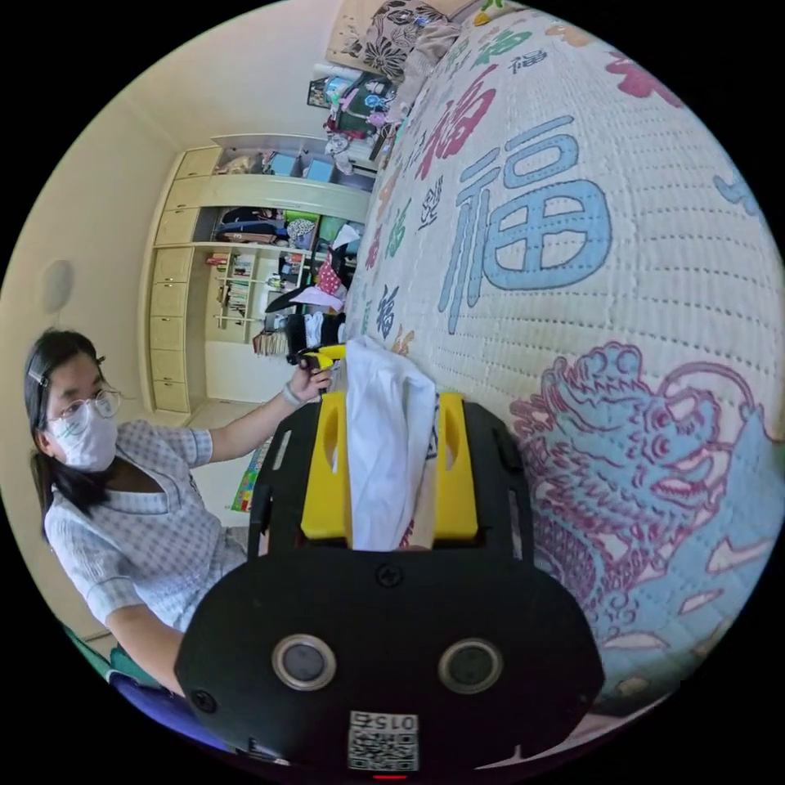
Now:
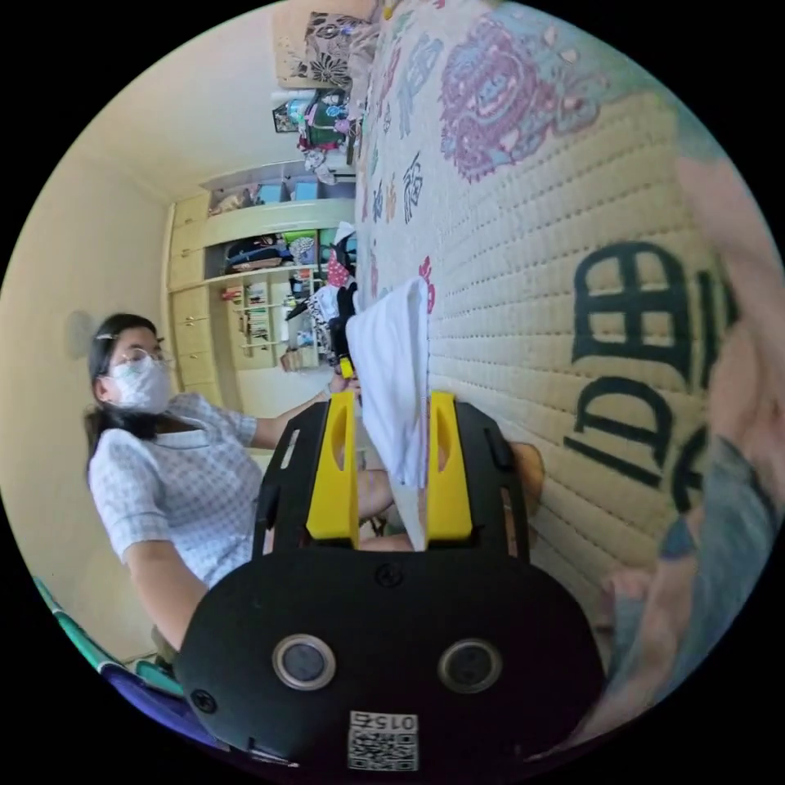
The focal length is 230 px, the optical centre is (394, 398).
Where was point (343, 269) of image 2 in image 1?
[335, 277]
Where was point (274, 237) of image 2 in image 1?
[274, 212]
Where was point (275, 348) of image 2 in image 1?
[249, 325]
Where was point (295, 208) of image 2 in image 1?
[304, 187]
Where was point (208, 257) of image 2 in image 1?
[201, 218]
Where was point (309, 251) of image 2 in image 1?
[306, 235]
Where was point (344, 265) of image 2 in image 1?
[337, 272]
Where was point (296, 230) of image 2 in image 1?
[299, 210]
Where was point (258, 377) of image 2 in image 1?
[226, 352]
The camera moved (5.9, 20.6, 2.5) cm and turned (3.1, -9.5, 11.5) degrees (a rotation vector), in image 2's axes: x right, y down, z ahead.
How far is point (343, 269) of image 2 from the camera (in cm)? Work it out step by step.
Match in image 1: (335, 277)
Lens distortion: too large to triangulate
Estimated depth ~ 116.9 cm
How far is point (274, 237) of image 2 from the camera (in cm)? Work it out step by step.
Match in image 1: (274, 212)
Lens distortion: too large to triangulate
Estimated depth ~ 183.9 cm
